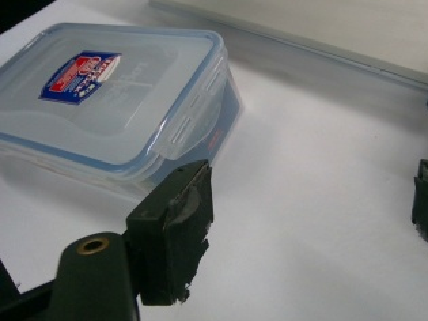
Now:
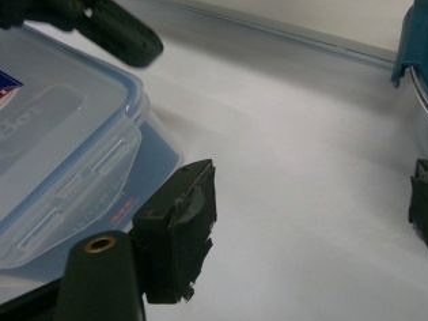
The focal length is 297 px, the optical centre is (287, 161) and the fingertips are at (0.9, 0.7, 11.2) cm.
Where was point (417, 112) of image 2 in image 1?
out of view
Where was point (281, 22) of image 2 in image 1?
[324, 43]
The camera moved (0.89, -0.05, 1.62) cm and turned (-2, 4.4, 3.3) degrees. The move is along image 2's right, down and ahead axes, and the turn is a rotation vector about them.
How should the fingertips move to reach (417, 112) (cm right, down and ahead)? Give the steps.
Match in image 1: out of view, so can't triangulate
Depth by eye ≈ 20.0 cm
Right of the camera = (x − centre x) × depth ÷ focal length = (417 − 287) × 20.0 ÷ 297 = 8.8 cm
Down from the camera = (y − centre y) × depth ÷ focal length = (112 − 161) × 20.0 ÷ 297 = -3.3 cm
Offset = (right, down, depth) − fingertips = (8.8, -3.3, 20.0) − (0.9, 0.7, 11.2) = (7.9, -4.0, 8.8) cm
Would the fingertips close on that exact spot? no
